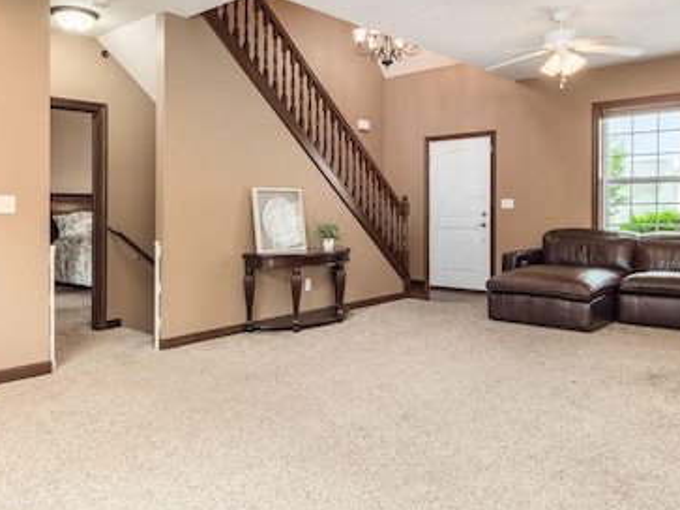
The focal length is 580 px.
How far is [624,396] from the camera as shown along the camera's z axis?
132 inches

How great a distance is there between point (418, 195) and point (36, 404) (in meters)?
5.45

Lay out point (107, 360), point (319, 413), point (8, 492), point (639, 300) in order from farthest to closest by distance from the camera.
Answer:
point (639, 300) > point (107, 360) > point (319, 413) > point (8, 492)

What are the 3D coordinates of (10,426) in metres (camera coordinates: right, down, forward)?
(-1.64, 0.84, 3.07)

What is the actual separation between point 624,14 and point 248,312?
13.1ft

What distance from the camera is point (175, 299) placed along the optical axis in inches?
187

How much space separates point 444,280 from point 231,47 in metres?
4.17

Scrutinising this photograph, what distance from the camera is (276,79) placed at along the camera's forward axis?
5443mm

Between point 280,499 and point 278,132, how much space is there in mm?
3824

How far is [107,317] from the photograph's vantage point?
18.0 feet

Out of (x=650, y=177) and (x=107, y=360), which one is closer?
(x=107, y=360)

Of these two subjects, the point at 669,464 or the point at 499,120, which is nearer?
the point at 669,464

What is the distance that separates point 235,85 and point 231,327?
2105 millimetres

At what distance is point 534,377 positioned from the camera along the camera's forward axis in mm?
3733

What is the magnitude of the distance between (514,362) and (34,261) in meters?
3.32

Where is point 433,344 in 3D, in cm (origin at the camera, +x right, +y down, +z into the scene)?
(76, 70, 468)

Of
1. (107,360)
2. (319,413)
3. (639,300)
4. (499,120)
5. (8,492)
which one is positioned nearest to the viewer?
(8,492)

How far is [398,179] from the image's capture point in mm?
8045

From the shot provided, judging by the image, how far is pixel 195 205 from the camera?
4.86 metres

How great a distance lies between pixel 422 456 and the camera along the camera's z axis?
260cm

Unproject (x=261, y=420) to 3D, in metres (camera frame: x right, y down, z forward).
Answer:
(-0.39, 0.83, 3.07)

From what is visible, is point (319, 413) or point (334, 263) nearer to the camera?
point (319, 413)

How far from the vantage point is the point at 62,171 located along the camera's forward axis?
7.72m
